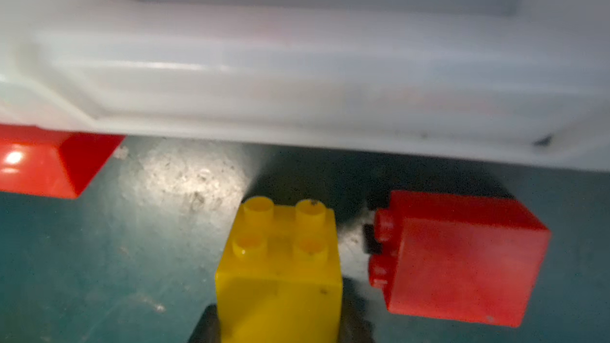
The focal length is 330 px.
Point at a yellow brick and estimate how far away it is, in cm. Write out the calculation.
Position in the image: (279, 278)
Opposite edges: (216, 293), (341, 301)
Span in pixels = √((341 - 216)² + (301 - 293)²) = 125 px
Actual span ≈ 3.0 cm
Depth = focal length · actual span / span in pixels = 330 · 3.0 / 125 = 7.9 cm
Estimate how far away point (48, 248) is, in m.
0.128
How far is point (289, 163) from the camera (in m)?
0.106
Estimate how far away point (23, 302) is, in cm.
14.0
